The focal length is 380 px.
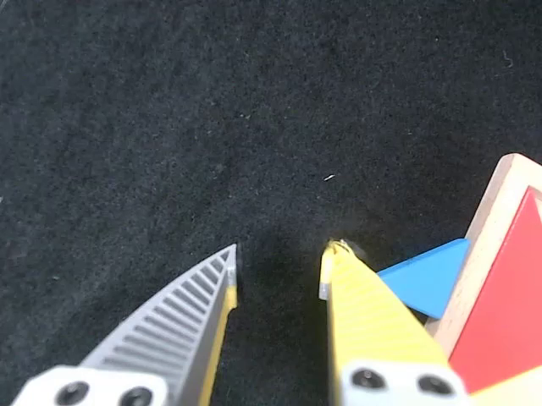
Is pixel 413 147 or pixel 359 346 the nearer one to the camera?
pixel 359 346

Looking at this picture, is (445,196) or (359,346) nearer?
(359,346)

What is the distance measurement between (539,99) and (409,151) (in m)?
0.063

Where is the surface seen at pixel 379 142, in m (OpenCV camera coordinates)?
(0.048, -0.022, 0.155)

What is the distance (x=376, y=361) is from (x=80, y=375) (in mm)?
60

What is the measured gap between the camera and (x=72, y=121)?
143mm

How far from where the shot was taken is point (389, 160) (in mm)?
155

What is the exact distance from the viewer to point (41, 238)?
141 mm

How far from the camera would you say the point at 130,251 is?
0.143 meters

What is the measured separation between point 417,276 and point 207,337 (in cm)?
9.1

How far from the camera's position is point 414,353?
0.286 feet

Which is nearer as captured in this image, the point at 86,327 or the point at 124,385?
the point at 124,385

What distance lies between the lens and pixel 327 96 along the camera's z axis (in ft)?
0.505

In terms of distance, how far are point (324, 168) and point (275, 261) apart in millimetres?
41

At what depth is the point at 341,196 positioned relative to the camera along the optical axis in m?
0.153

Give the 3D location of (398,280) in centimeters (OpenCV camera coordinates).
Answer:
(5.2, 3.2, 14.8)

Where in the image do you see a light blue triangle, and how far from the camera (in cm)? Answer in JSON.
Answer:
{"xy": [424, 276], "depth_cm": 15.0}

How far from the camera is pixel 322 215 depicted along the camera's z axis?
0.151 meters
